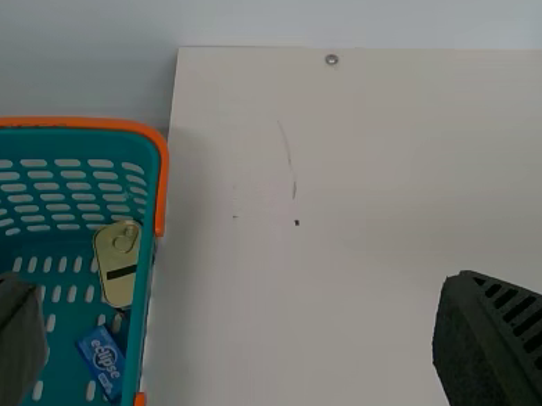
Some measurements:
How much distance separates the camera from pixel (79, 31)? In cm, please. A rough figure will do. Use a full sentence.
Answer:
Pixel (79, 31) has a depth from the camera of 60 centimeters.
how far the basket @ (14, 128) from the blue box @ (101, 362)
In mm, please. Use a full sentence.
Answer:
The direct distance between the basket @ (14, 128) and the blue box @ (101, 362) works out to 249 millimeters.
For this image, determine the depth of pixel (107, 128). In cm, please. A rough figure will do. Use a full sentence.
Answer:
From where the picture was taken, pixel (107, 128) is about 51 centimeters away.
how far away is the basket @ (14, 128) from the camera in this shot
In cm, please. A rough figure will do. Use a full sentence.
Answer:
In this image, the depth of the basket @ (14, 128) is roughly 51 centimeters.
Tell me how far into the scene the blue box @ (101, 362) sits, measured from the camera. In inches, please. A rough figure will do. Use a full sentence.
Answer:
Seen from the camera, the blue box @ (101, 362) lies at a depth of 22 inches.
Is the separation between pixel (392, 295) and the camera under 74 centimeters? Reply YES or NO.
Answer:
YES
